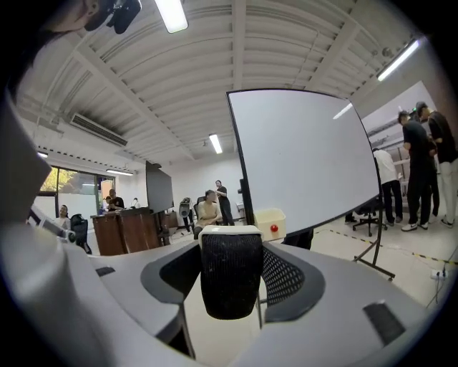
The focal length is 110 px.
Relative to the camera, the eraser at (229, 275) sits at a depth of 66 mm.
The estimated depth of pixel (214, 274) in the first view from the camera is 66 mm.
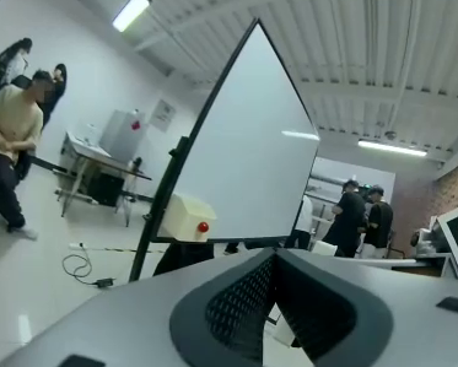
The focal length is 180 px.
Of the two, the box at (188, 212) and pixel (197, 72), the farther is pixel (197, 72).
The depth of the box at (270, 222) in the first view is 394 mm.
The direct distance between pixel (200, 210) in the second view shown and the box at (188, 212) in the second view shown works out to 61 mm.
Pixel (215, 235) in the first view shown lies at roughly 72 mm from the camera.
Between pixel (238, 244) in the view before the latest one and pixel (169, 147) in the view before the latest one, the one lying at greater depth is pixel (169, 147) in the view before the latest one.
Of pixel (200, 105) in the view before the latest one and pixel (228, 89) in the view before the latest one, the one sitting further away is pixel (200, 105) in the view before the latest one.
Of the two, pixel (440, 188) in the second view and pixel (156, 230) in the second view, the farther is pixel (440, 188) in the second view.
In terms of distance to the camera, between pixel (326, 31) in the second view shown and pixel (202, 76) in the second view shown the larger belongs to pixel (202, 76) in the second view shown.
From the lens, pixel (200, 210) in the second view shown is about 580 mm away.
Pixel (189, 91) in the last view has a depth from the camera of 4099 mm.
